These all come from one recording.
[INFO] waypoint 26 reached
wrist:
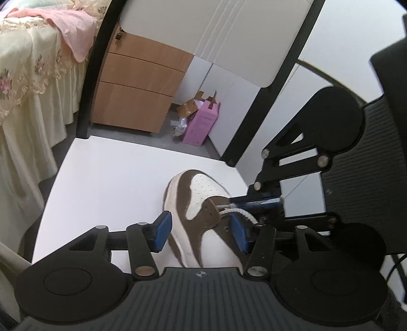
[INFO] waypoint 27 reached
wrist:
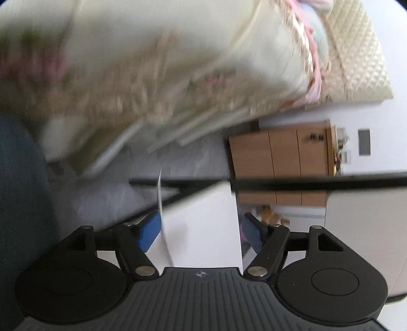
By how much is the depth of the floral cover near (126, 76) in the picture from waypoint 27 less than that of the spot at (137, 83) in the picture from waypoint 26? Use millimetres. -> 695 millimeters
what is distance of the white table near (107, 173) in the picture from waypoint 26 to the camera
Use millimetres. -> 256 millimeters
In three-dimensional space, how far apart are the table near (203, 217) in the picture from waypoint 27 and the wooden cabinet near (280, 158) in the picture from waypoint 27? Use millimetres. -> 707 millimeters
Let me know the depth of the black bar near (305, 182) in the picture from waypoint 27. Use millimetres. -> 287 millimeters
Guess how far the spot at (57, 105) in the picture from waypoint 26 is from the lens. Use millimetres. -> 448 millimeters
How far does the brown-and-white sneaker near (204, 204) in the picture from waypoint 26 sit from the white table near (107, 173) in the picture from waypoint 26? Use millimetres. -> 153 millimeters
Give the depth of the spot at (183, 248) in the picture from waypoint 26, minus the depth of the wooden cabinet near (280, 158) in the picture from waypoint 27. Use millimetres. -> -687 millimeters
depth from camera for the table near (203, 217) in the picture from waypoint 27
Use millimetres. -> 305 millimeters
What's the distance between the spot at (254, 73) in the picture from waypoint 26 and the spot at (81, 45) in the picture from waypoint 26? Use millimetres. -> 694 millimeters
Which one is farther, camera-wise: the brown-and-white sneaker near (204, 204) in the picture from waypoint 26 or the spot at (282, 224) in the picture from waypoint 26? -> the brown-and-white sneaker near (204, 204) in the picture from waypoint 26
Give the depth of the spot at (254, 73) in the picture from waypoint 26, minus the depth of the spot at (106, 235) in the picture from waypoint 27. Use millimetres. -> 222 millimeters
